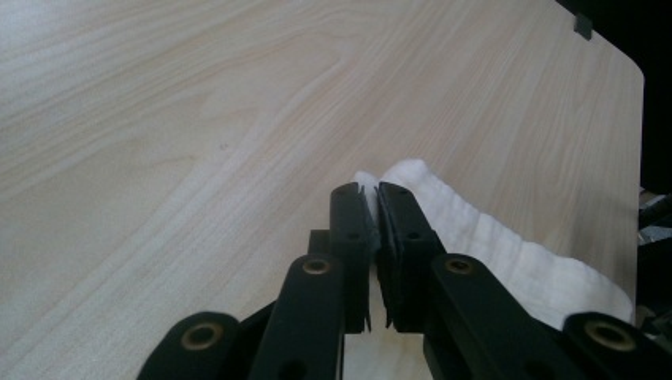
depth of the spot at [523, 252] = 16.9 centimetres
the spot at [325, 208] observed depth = 16.2 centimetres
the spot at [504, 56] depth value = 29.1 centimetres
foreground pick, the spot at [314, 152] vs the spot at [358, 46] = the spot at [314, 152]
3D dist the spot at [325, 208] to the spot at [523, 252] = 10.0 centimetres
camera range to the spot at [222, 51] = 18.4 centimetres
